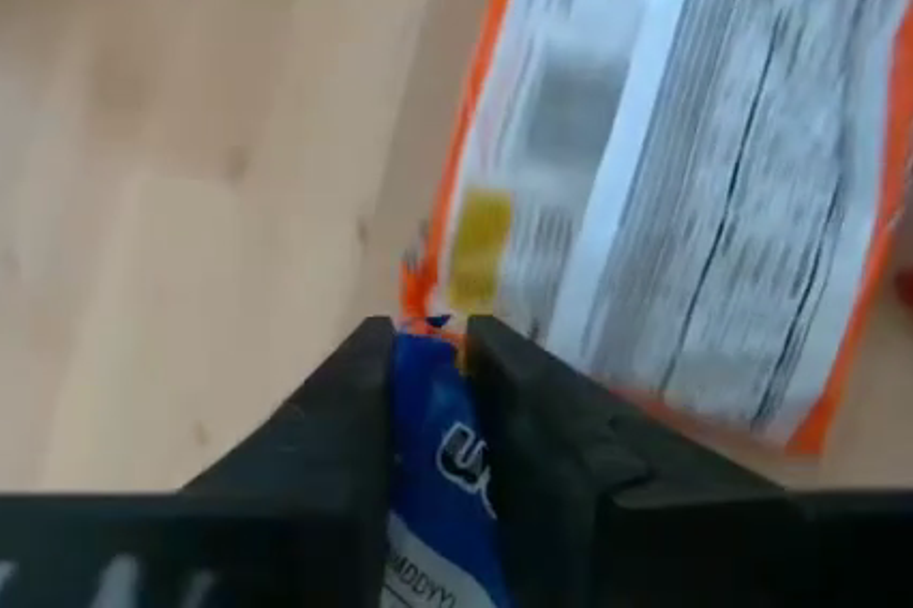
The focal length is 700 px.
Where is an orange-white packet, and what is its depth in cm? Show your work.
Location: (708, 71)
Edges: (471, 71), (900, 205)
Span in the image = √((900 - 471)² + (205 - 71)²) = 449 px
Physical span ≈ 10.6 cm
Depth = focal length · physical span / span in the image = 700 · 10.6 / 449 = 16.5 cm
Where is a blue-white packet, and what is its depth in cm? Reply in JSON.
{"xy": [442, 574], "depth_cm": 8.7}
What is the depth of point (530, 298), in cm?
17.9
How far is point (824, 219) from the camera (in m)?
0.158
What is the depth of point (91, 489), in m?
0.234
